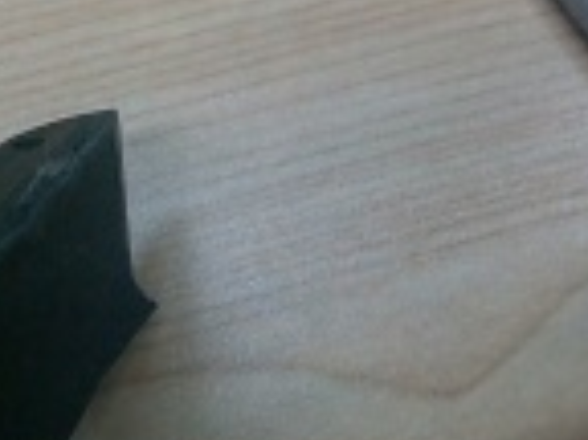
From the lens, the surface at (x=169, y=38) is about 12cm away.
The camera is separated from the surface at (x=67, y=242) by 8cm.
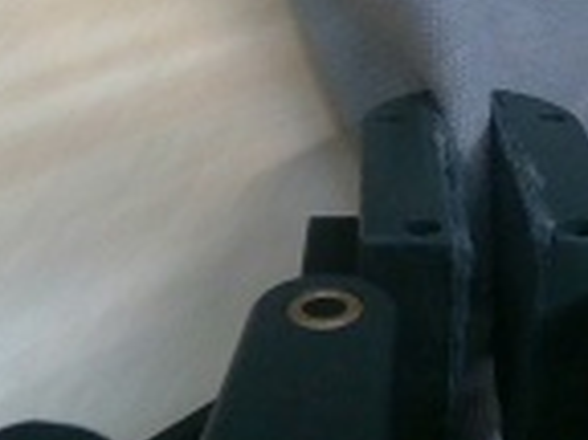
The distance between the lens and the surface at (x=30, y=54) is 12cm.
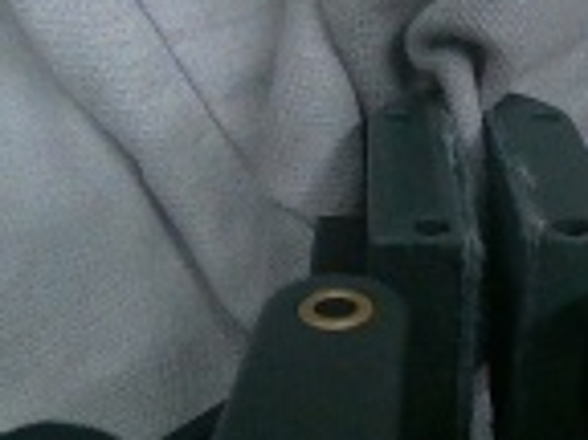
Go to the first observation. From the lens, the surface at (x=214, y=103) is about 12cm away.
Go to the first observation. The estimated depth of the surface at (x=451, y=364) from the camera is 10cm.
